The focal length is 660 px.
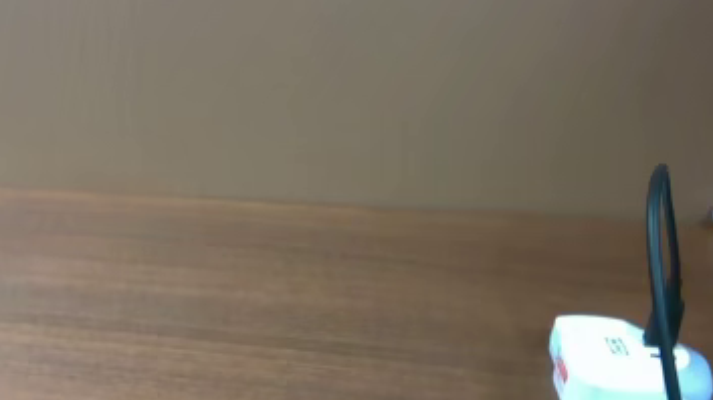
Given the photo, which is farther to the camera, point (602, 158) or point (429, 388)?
point (602, 158)

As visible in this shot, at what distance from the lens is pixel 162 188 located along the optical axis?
2.130 feet

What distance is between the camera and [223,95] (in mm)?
610

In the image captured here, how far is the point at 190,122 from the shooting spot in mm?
621

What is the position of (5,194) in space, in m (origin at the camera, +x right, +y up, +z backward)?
(-0.360, 0.006, -0.635)

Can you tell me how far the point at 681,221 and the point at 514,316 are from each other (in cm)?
25.9

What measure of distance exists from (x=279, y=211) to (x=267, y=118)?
8.9cm

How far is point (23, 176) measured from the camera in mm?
646

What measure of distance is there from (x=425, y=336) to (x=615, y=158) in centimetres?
29.0

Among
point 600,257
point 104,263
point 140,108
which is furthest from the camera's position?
point 140,108

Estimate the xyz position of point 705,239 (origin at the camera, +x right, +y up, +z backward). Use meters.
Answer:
(0.306, -0.035, -0.614)

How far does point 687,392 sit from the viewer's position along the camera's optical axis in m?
0.336

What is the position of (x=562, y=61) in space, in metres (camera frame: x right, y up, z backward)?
(0.176, 0.119, -0.594)

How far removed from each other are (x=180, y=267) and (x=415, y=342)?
200 millimetres

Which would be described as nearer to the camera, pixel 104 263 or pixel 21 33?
pixel 104 263

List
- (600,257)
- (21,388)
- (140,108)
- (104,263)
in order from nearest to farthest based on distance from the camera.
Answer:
(21,388), (104,263), (600,257), (140,108)

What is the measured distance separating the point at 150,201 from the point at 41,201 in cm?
11.0

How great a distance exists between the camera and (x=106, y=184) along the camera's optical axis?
0.648 metres

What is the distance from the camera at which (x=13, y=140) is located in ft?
2.068

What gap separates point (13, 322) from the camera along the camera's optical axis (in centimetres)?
43.3

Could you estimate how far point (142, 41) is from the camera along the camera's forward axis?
23.23 inches

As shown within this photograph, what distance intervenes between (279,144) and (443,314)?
0.243 metres

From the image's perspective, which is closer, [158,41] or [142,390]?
[142,390]
